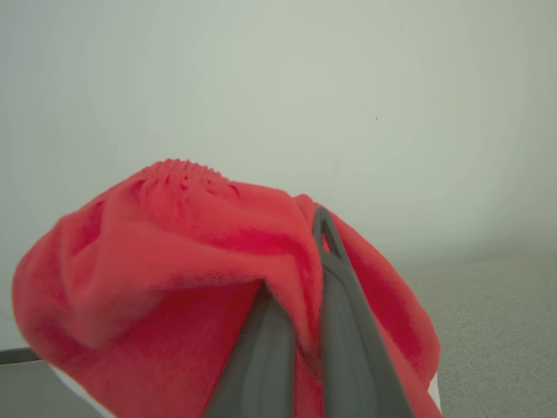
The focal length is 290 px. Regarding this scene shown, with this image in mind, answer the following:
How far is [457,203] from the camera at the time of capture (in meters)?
0.783

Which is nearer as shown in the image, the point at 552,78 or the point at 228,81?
the point at 228,81

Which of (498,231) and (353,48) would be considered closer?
(353,48)

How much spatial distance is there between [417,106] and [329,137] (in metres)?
0.213

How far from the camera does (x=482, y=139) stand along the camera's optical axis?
2.283 ft

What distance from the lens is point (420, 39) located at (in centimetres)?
54.9

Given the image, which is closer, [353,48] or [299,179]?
[353,48]

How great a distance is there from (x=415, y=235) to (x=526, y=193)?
0.385m

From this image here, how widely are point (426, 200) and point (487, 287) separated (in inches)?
12.88

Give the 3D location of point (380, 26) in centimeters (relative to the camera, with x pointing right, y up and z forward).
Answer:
(19.5, 34.9, 52.4)

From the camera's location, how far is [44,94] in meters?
0.492

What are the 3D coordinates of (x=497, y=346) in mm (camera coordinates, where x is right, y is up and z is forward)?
(308, -194, 378)

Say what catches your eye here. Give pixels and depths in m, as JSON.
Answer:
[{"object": "wall", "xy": [330, 87], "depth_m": 0.566}]

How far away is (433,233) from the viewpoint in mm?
817

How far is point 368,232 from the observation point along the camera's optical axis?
76.9cm

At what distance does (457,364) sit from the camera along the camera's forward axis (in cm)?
35.9

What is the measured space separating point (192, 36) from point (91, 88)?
0.197 meters

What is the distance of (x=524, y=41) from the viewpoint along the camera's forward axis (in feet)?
1.928
